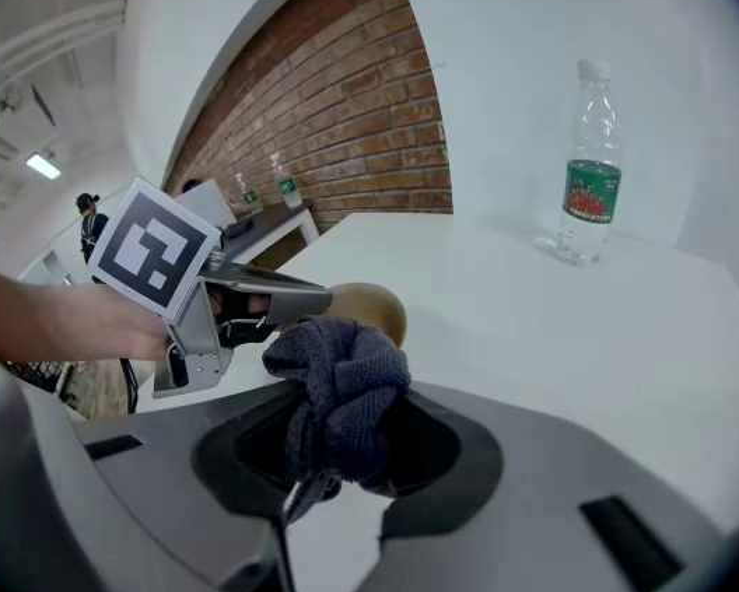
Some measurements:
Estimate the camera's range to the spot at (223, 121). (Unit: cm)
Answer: The distance from the camera to the spot at (223, 121) is 66.0 centimetres.
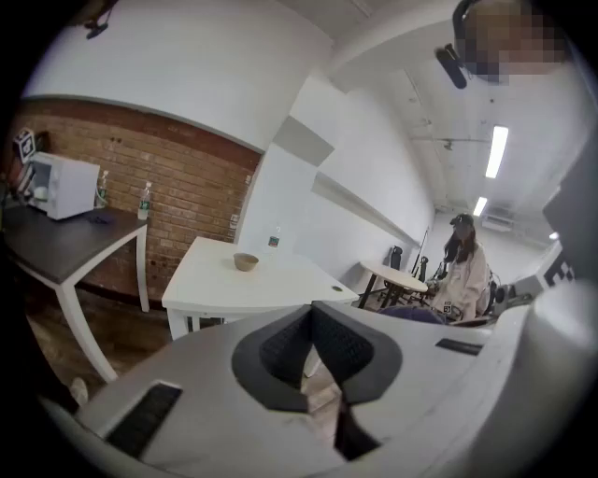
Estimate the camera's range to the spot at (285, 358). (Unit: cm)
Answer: The distance from the camera to the spot at (285, 358) is 7.2 centimetres.
